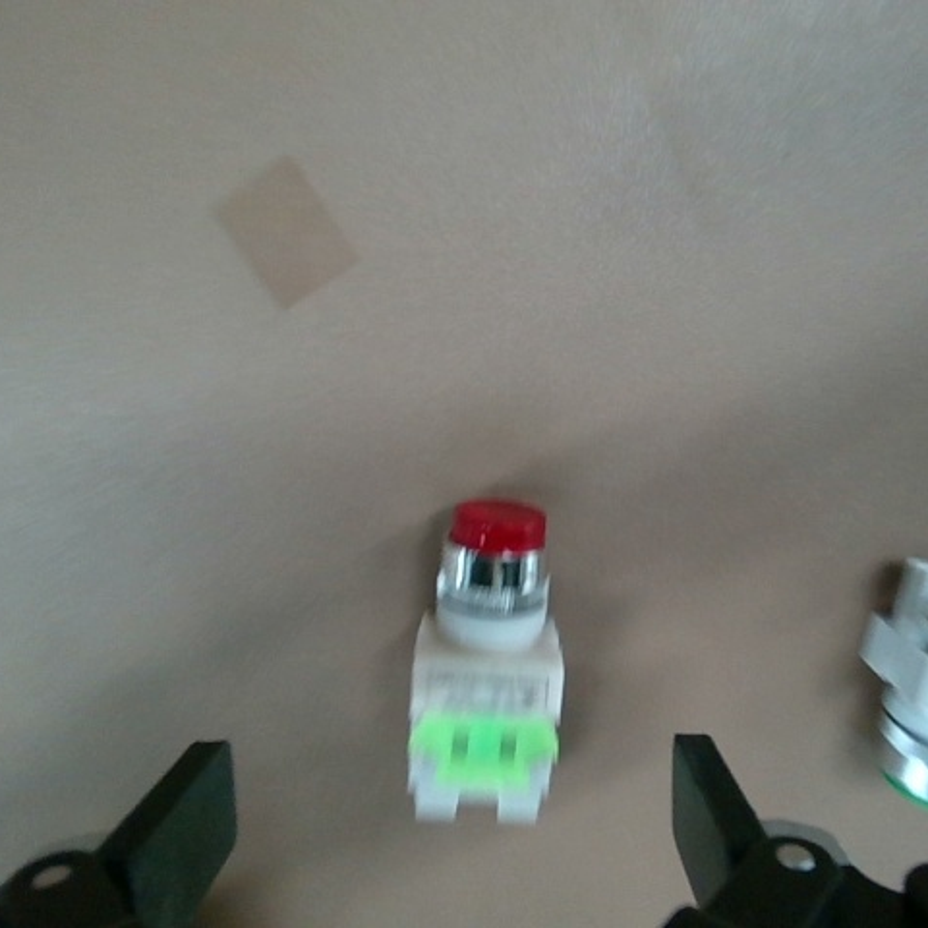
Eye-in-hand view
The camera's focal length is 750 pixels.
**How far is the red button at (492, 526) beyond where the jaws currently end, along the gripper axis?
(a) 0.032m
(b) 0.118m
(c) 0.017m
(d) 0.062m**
c

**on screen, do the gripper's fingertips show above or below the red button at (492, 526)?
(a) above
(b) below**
b

